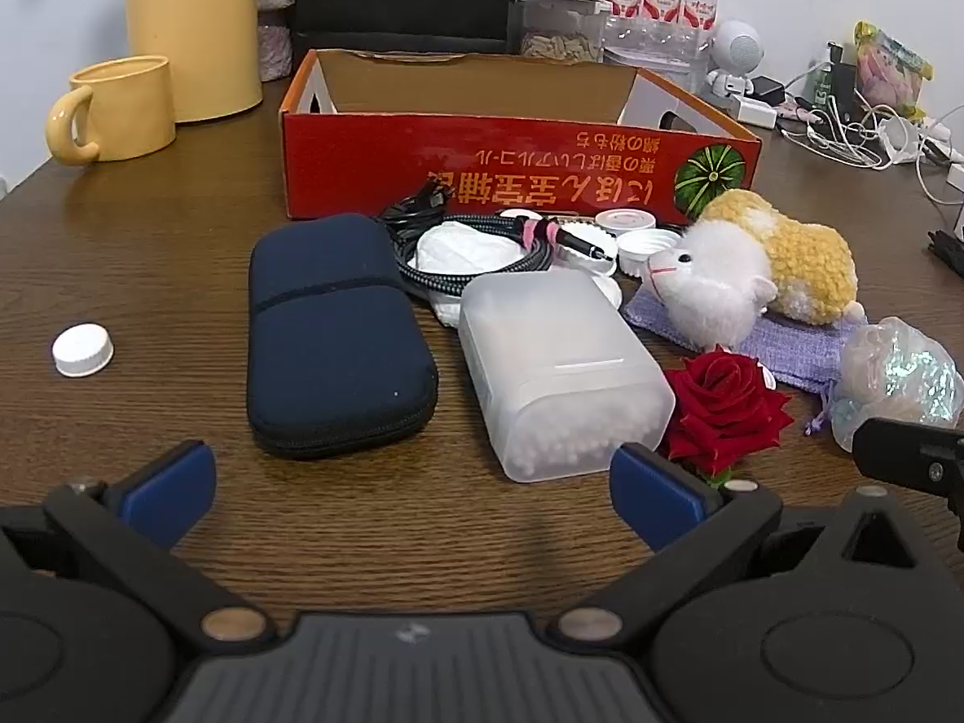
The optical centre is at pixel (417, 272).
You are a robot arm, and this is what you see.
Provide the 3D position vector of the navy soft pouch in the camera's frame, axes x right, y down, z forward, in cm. -2.7, 2.4, 22.5
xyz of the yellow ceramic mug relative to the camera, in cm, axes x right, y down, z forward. -25.2, -17.2, 45.7
